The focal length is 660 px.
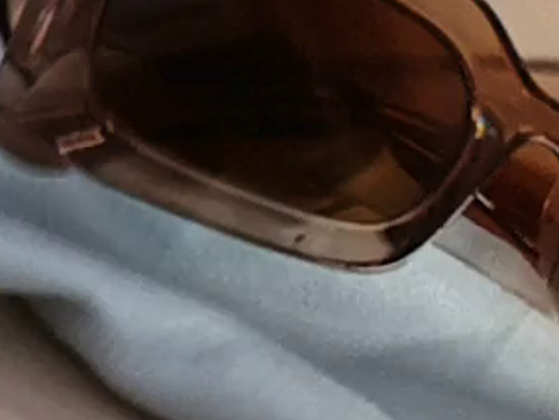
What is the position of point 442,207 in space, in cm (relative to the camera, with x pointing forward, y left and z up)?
(8.0, -2.0, 0.0)

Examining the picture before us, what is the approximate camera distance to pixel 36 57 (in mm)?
75

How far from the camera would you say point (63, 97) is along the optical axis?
0.243 feet

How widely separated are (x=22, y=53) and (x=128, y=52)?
0.014 m

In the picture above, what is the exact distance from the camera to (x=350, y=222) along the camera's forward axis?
0.079 meters

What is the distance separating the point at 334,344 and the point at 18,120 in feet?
0.151

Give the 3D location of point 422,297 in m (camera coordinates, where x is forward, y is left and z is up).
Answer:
(0.079, -0.018, -0.011)

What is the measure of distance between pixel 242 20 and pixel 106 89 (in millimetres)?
18

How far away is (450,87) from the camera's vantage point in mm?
79

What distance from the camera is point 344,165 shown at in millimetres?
78

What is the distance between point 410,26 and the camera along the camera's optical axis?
0.077 meters

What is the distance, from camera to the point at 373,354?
3.04 inches

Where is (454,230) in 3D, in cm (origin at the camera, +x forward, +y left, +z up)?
(8.2, -2.2, -0.3)

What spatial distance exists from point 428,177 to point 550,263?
2.3 cm

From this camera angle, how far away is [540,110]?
8.3 centimetres

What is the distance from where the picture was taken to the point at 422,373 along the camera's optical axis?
7.8cm

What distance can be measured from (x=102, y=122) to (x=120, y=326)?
0.024 meters
